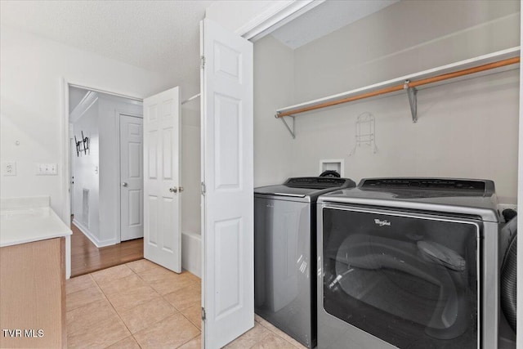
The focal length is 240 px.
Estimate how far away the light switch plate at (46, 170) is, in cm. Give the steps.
Opposite edges: (36, 169), (58, 169)
True size ~ 20.4 cm
Size in pixels = 58 - 36 = 22 px
Distance = focal length * true size / size in pixels = 240 * 20.4 / 22 = 222.5 cm
